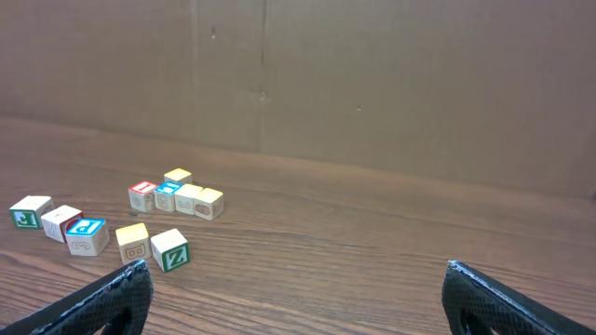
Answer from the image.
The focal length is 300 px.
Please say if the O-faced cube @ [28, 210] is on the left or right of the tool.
left
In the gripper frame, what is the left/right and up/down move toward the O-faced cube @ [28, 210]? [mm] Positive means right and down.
[-327, 129]
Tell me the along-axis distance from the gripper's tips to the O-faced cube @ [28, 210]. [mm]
234
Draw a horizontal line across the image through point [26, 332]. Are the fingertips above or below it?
above
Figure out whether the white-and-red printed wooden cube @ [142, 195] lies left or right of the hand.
left
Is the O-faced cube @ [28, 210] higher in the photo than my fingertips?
yes
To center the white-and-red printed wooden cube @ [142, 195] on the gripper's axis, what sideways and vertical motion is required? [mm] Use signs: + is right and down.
[-214, 139]
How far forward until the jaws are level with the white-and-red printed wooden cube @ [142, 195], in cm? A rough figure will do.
29
